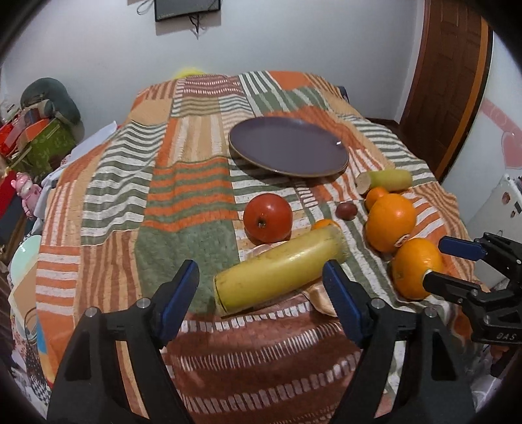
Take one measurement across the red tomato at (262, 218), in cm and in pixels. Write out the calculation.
Real size: about 4.7 cm
Opposite edges: (243, 221), (292, 215)
Size in pixels = sqrt((292 - 243)^2 + (221 - 215)^2) = 49 px
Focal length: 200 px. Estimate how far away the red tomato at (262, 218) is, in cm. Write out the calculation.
Depth = focal length * real size / size in pixels = 200 * 4.7 / 49 = 19.2 cm
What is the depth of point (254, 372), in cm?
10.6
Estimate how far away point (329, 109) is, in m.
0.462
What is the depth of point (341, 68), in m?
1.247
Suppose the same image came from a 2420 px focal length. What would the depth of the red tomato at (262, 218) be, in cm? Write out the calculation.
Depth = focal length * real size / size in pixels = 2420 * 4.7 / 49 = 232.1 cm
